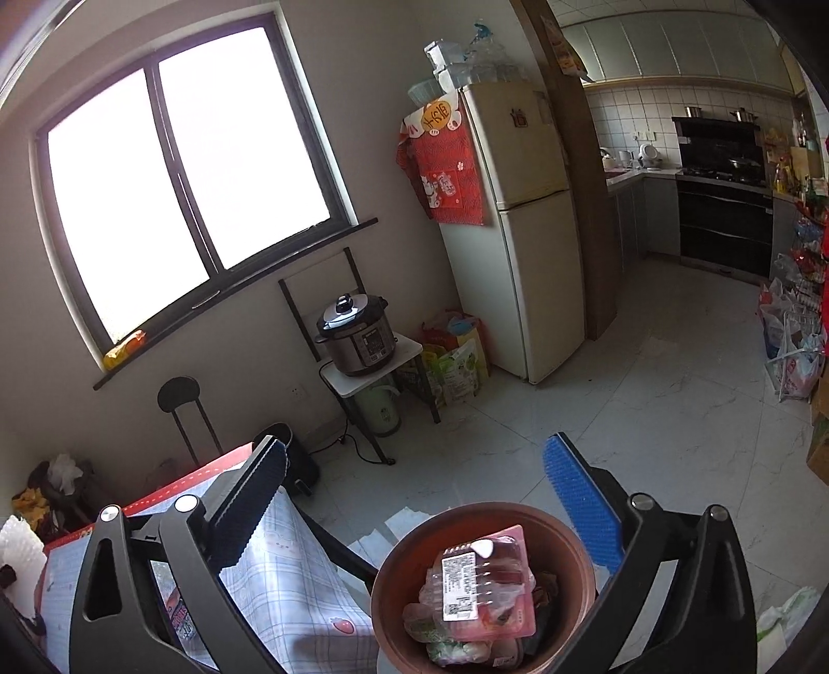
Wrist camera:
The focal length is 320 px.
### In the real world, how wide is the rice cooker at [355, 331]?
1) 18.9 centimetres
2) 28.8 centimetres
2

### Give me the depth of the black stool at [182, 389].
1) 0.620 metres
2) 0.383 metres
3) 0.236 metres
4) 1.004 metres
4

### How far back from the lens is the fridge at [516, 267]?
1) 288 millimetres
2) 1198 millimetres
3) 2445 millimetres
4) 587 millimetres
2

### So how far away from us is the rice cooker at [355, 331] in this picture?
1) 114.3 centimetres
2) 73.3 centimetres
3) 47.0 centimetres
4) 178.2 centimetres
1

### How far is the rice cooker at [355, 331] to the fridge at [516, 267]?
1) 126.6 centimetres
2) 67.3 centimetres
2

